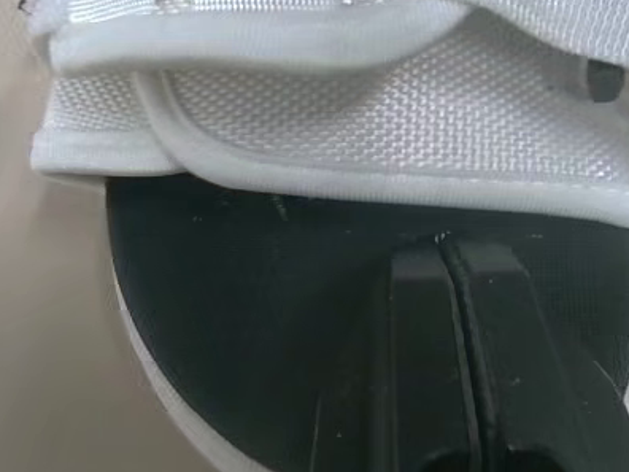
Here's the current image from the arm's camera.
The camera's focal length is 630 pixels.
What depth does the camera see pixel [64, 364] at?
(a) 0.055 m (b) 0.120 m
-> b
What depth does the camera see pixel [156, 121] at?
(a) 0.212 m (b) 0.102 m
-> b
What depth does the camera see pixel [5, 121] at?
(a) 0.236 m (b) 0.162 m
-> b
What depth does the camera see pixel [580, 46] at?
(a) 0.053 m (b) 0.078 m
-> b
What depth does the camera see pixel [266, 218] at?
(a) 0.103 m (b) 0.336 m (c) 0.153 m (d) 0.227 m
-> a
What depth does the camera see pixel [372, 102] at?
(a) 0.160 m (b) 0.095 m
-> b
